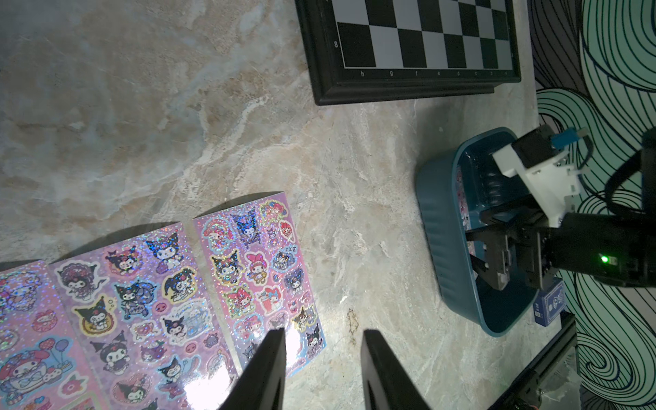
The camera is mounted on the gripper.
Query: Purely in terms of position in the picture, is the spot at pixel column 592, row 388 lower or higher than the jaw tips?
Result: lower
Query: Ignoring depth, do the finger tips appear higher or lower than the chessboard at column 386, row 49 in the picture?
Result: lower
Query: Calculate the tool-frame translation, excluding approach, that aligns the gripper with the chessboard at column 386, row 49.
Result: right by 6.8 centimeters, up by 12.0 centimeters
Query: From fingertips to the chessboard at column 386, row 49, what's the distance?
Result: 27.0 centimeters
